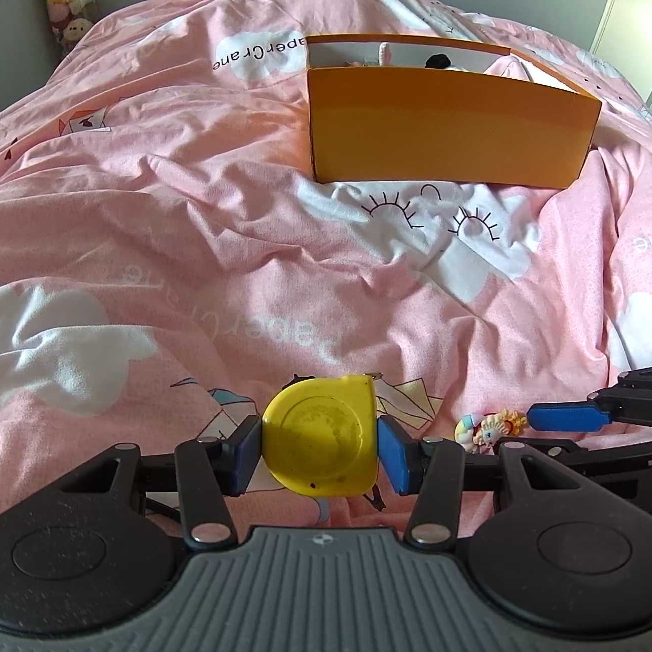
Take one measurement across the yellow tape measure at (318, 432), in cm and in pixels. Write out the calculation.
True size ~ 5.1 cm
Edges: (317, 377), (321, 497)
Size in the image = sqrt((321 - 317)**2 + (497 - 377)**2) = 120 px
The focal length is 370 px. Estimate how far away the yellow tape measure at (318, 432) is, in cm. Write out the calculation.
Depth = focal length * true size / size in the image = 370 * 5.1 / 120 = 15.7 cm
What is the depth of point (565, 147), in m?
0.295
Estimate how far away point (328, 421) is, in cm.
14.9
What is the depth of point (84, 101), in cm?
34.8
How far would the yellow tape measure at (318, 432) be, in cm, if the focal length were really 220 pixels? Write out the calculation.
Depth = focal length * true size / size in the image = 220 * 5.1 / 120 = 9.3 cm
